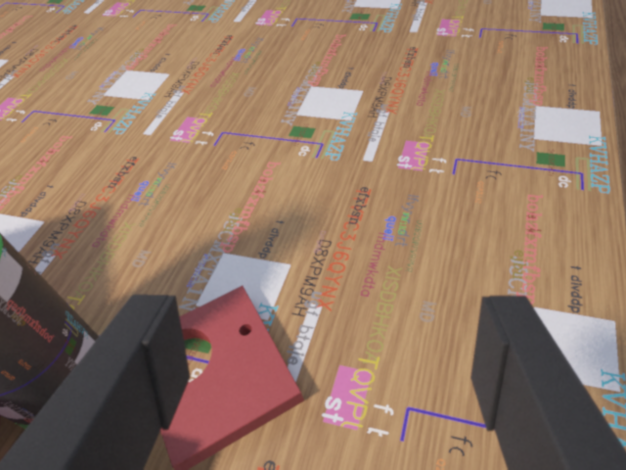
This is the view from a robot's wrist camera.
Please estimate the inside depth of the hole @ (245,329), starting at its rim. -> 10 millimetres.
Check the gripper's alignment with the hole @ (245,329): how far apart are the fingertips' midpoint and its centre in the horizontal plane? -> 126 millimetres.
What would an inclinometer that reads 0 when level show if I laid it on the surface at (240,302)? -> 0 degrees.
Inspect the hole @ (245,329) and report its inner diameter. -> 8 millimetres.
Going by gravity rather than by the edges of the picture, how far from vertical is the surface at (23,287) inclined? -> 0 degrees.
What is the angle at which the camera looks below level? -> 49 degrees.
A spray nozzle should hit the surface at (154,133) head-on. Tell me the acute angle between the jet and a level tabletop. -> 90 degrees.
